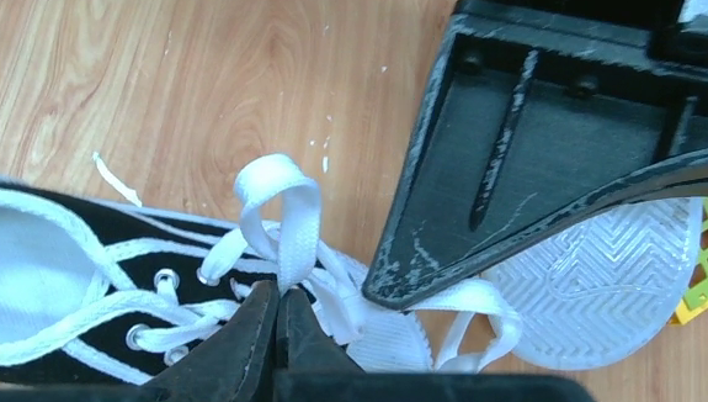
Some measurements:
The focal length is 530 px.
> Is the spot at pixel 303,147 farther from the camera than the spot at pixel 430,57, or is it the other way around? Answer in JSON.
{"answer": "spot at pixel 430,57"}
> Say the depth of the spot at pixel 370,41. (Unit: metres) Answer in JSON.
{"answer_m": 0.315}
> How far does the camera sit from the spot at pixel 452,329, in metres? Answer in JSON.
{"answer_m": 0.276}
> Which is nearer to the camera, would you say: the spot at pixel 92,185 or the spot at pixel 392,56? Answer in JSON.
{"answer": "spot at pixel 92,185"}
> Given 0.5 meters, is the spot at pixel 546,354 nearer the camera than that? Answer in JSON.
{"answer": true}
